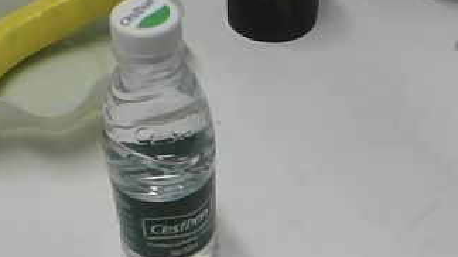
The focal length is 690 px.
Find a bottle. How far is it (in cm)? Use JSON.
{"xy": [157, 123], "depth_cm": 32.3}
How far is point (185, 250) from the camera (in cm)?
38.9
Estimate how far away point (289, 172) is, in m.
0.475
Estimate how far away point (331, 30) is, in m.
0.578
